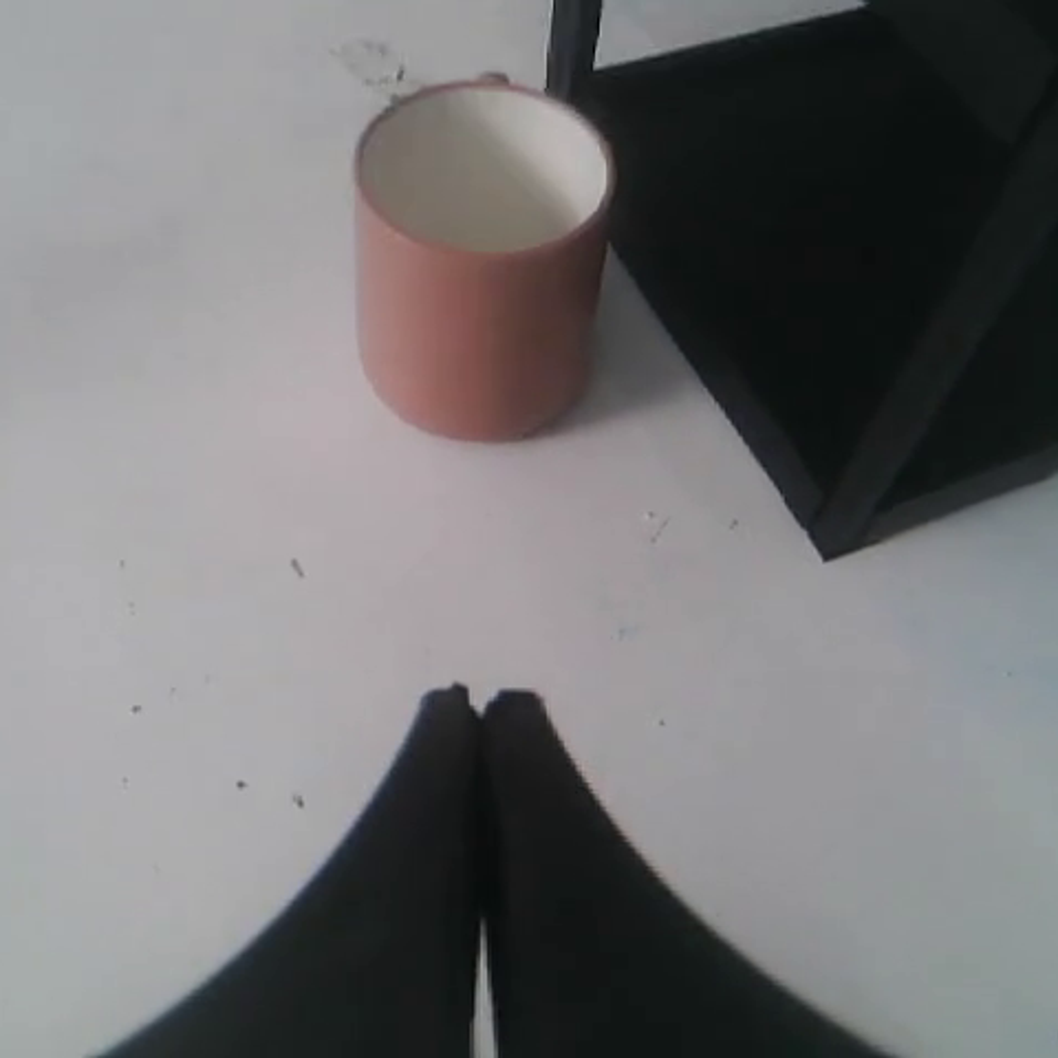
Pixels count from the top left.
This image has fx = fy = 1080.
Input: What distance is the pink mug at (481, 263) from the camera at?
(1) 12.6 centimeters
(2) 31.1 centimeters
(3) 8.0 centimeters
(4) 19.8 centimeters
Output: 2
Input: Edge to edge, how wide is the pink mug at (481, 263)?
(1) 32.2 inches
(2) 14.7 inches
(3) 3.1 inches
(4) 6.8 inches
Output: 3
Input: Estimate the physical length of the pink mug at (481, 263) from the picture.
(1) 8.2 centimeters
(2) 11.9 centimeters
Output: 2
